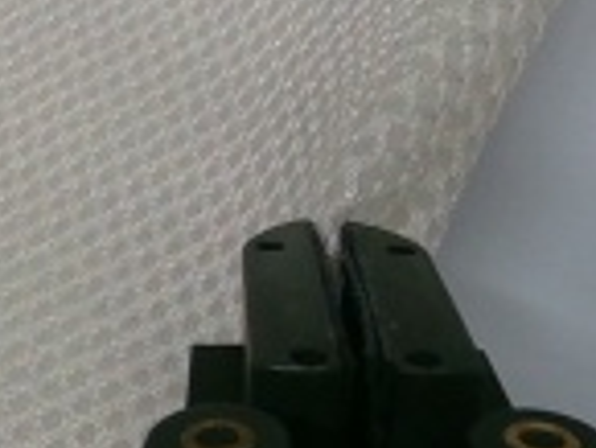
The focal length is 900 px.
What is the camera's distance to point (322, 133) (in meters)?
0.130

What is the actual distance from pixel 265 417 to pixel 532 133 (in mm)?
82

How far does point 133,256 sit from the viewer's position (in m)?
0.129

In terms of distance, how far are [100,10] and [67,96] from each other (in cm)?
1.9

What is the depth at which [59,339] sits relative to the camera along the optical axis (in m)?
0.123

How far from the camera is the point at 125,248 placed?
131mm

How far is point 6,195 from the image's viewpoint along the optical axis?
0.142m

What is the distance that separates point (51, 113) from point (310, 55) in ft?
0.147

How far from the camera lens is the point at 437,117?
12.0 cm

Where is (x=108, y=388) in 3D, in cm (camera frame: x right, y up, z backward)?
(-2.5, -2.2, -11.6)

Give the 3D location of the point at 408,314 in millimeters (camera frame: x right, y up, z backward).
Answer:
(10, -9, -85)

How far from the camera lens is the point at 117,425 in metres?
0.112

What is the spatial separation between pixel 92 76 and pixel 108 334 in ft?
0.173

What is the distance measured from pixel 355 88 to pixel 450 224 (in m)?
0.024

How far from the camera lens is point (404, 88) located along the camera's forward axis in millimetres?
122

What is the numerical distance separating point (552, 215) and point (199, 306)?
0.055 meters

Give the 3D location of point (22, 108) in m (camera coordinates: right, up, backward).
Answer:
(-0.047, 0.020, -0.152)

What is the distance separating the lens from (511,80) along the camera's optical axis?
134 millimetres
